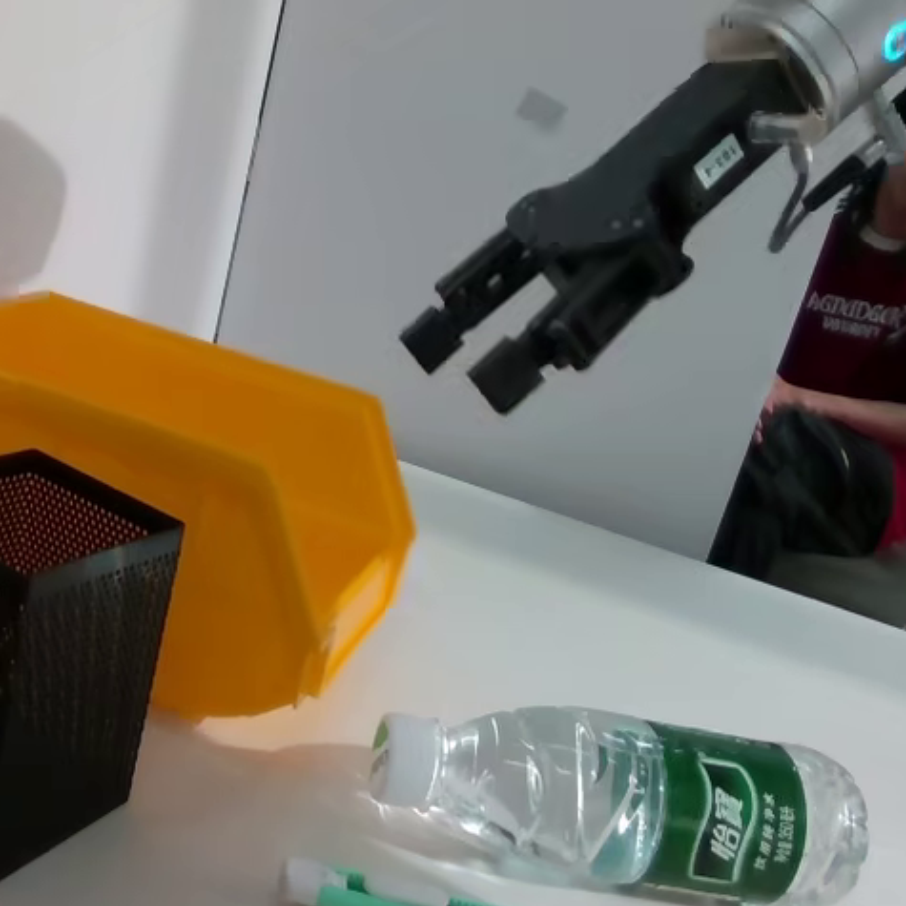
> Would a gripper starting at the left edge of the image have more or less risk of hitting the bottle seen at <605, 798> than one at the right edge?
Less
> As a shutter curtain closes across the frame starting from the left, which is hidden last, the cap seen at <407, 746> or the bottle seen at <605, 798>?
The bottle
